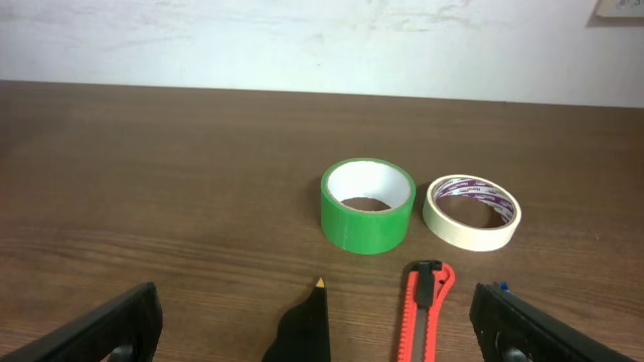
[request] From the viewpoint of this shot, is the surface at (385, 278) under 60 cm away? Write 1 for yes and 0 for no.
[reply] 1
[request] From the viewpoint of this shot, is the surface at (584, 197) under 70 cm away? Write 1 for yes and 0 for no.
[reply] 1
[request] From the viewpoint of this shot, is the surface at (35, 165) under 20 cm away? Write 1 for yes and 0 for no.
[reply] 0
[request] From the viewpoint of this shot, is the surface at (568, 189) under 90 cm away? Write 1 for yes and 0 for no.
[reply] 1
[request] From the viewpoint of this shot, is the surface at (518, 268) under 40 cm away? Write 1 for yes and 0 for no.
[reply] 1
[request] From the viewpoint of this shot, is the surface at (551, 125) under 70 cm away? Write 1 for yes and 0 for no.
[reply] 1
